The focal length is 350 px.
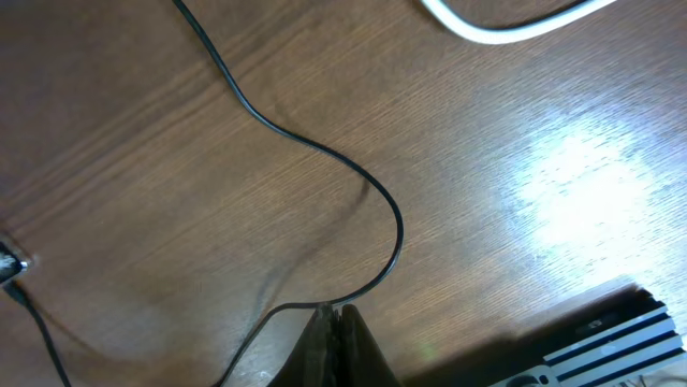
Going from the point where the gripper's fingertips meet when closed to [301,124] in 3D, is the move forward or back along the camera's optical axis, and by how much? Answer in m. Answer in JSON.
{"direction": "forward", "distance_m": 0.165}

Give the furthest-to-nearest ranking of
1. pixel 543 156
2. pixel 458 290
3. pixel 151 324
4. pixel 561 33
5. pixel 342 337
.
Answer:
pixel 151 324 → pixel 458 290 → pixel 543 156 → pixel 561 33 → pixel 342 337

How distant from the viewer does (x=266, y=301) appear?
0.311 meters

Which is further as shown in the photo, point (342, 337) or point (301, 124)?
point (301, 124)

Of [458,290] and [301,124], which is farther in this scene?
[458,290]

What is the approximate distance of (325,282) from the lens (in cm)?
30.2

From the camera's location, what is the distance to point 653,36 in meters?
0.230

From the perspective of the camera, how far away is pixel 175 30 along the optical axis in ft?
0.799

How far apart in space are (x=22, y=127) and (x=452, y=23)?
33.0cm

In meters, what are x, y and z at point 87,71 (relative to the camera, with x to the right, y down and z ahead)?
(-0.187, -0.090, 0.255)

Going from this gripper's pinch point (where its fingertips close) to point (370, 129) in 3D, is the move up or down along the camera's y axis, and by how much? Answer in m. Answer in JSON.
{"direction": "up", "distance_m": 0.082}

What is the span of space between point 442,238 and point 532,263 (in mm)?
80

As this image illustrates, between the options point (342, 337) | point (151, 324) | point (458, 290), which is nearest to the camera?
point (342, 337)

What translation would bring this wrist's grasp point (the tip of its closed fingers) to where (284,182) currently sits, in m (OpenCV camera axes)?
(-0.043, -0.043, 0.180)

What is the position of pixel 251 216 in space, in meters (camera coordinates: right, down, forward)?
(-0.072, 0.019, 0.285)

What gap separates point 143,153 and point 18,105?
3.91 inches

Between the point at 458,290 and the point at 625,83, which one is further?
the point at 458,290

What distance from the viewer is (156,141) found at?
0.269 meters

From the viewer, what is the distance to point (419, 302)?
0.304 m

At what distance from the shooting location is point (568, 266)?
11.28 inches

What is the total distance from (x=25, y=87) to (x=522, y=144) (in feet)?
1.231

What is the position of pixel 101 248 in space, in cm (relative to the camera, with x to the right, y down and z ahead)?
(-20.9, 4.9, 30.2)

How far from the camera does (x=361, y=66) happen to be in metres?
0.245

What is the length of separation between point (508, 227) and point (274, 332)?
224mm

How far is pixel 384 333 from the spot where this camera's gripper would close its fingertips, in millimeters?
244

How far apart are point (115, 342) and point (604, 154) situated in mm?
455

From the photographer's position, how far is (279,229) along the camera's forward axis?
288 millimetres
